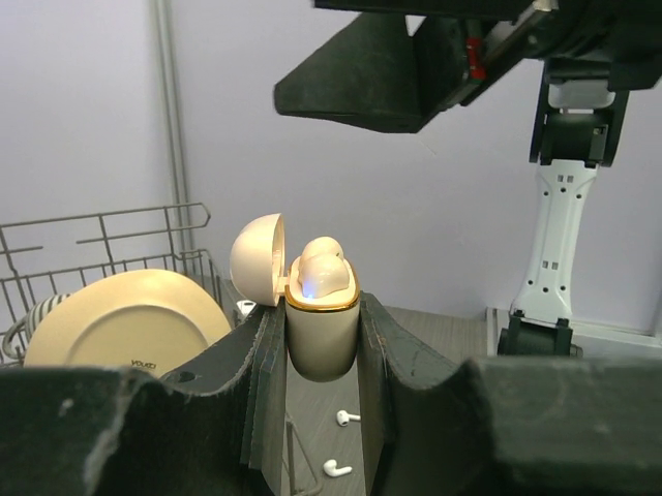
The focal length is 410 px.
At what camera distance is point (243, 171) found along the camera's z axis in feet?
2.977

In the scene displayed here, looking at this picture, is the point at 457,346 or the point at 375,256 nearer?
the point at 457,346

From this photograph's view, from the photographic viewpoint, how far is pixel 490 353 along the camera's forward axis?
673 millimetres

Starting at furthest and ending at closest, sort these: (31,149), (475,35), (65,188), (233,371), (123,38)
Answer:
(123,38) → (65,188) → (31,149) → (475,35) → (233,371)

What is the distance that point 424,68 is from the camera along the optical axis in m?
0.205

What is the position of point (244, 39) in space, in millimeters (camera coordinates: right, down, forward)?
(-177, -427, 817)

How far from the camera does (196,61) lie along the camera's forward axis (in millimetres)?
868

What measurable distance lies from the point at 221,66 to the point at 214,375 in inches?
35.61

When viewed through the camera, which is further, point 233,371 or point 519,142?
point 519,142

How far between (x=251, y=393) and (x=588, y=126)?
0.519 meters

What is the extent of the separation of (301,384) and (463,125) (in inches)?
20.85

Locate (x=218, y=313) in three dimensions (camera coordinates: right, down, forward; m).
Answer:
(-0.126, 0.070, 0.450)

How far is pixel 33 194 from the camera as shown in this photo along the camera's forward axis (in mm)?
667

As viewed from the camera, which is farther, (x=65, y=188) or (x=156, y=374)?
(x=65, y=188)

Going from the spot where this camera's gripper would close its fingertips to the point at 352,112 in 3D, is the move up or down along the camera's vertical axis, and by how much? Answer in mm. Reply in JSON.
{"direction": "up", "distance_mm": 85}

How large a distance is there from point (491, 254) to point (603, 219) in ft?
0.641

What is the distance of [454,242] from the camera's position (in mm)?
803

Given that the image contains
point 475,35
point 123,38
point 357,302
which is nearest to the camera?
point 357,302

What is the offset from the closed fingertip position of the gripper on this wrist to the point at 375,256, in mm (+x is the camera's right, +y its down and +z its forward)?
(96, -4, 714)

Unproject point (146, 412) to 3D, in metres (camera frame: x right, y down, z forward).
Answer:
(-0.017, 0.015, 0.038)

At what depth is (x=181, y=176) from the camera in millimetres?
956

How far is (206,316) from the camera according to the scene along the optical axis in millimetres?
434

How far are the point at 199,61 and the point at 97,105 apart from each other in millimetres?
232

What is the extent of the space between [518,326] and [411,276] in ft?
1.261

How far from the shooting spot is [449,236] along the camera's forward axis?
803 millimetres

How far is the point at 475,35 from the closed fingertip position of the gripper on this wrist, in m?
0.130

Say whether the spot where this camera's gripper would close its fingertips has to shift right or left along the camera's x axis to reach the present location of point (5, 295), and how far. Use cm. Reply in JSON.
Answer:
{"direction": "left", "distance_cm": 47.0}
